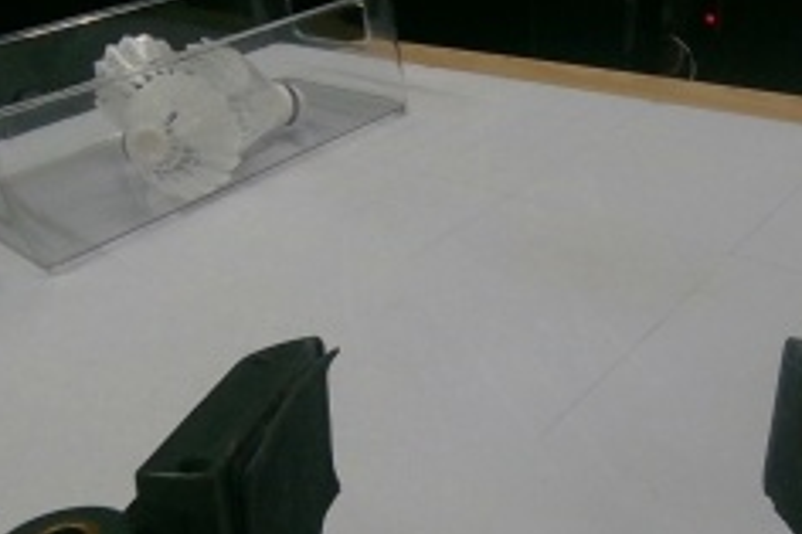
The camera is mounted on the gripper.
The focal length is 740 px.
1. left or right: which way should the white shuttlecock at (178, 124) move to be centred horizontally in the shot?
right
2. Quick one: the white shuttlecock narrower than 0.07m?
yes
